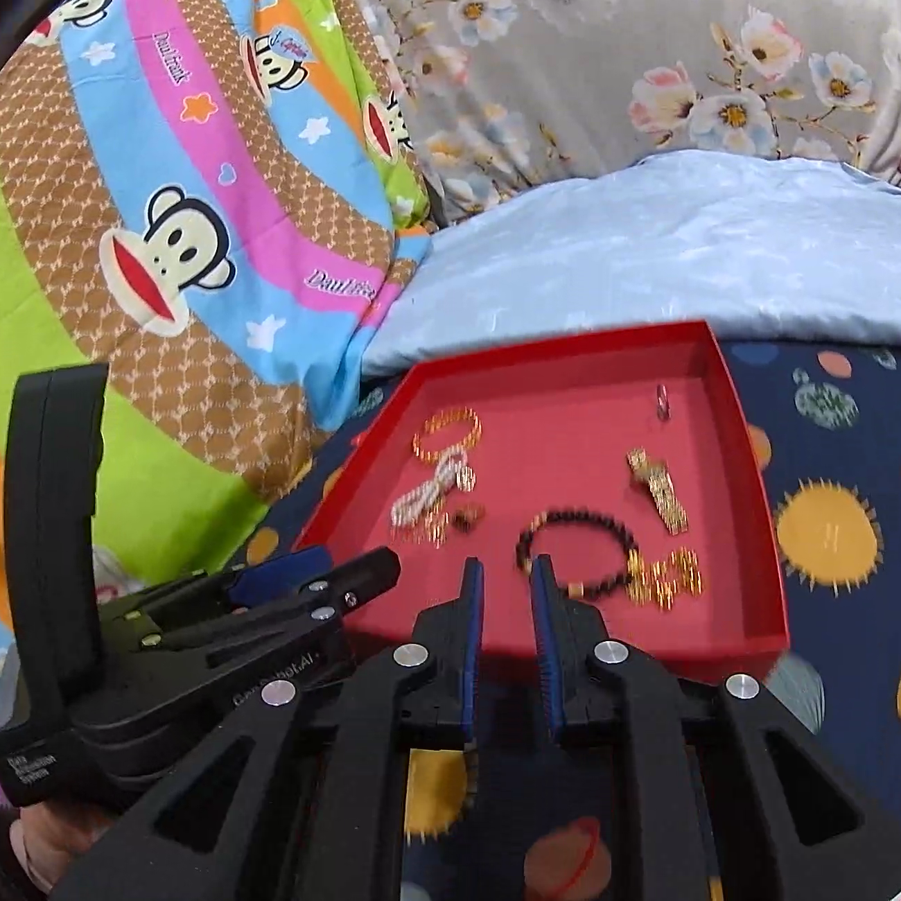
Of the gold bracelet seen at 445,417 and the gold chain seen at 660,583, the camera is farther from the gold bracelet.
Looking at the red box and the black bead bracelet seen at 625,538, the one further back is the red box.
